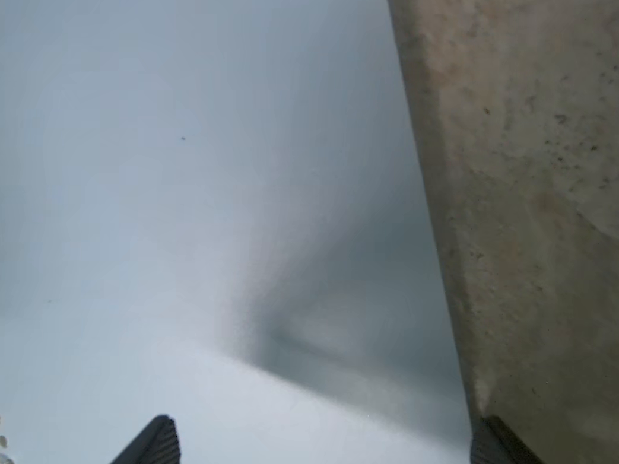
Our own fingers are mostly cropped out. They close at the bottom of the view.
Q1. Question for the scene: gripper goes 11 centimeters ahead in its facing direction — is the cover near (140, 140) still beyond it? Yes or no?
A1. No.

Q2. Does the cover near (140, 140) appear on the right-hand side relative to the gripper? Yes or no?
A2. No.

